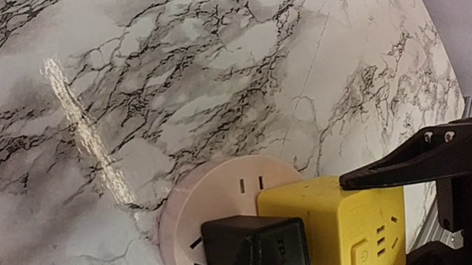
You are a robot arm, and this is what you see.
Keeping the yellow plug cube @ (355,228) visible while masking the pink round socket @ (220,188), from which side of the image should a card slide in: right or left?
left
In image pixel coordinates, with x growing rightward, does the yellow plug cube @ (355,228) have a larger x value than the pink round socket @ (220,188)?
yes
